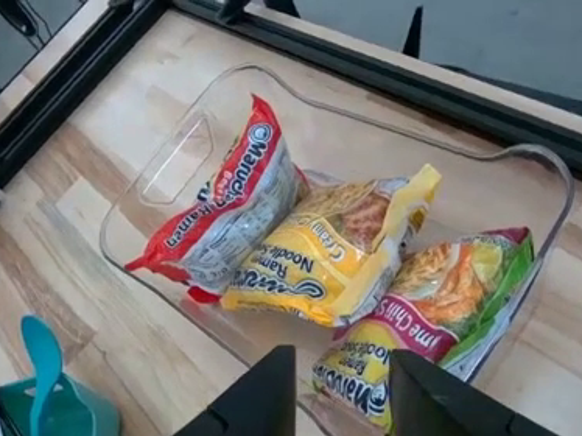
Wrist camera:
[INFO] the snack bag at column 316, row 273 forward offset from the gripper tips along the gripper's pointing direction (centimeters): 17.7
[INFO] the green packet offset from the fingertips along pointing direction (centimeters): 10.9
[INFO] the green packet lateral displacement from the gripper axis (centimeters): right: 7.6
